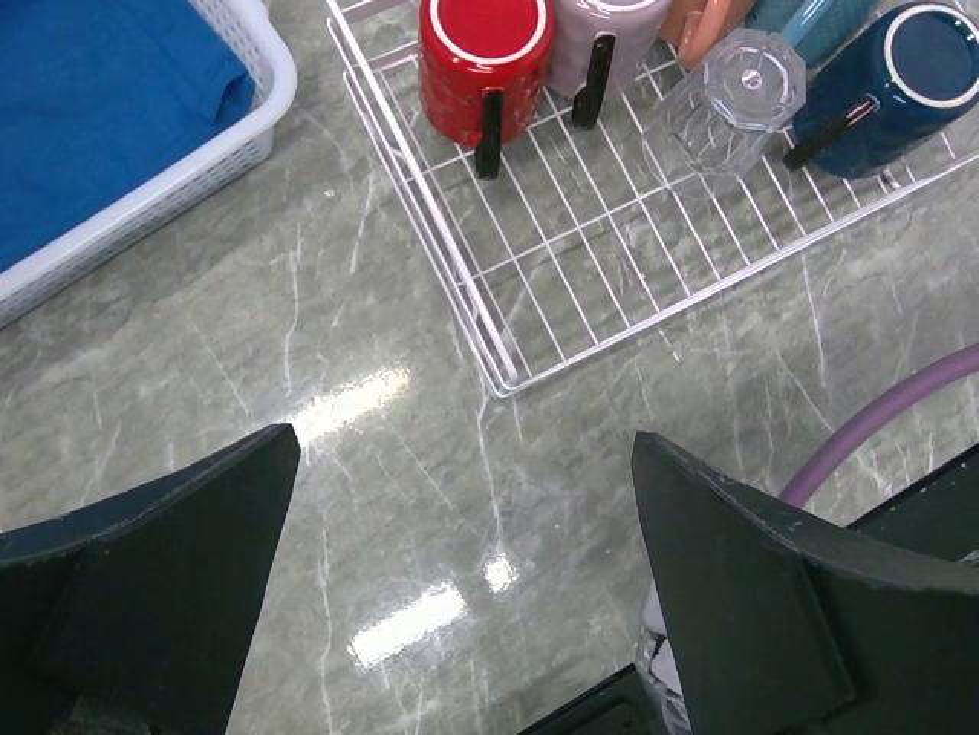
How far is it from the fingertips to the red mug located at [484, 54]? Roughly is fine. Tell me briefly.
Answer:
From the fingertips, the distance to the red mug located at [484, 54] comes to 29 centimetres.
Distance of the rack located at [572, 253] from the gripper fingertips? Roughly is fine. Tell me briefly.
Answer:
The distance separating the rack located at [572, 253] from the fingertips is 36 centimetres.
Tool tip moves 20 centimetres along its heading. Still short of the navy mug located at [903, 83] afterwards?
Answer:
Yep
Would you say the mauve cup located at [603, 42] is less than 80 centimetres from the gripper's fingertips?
Answer:
Yep
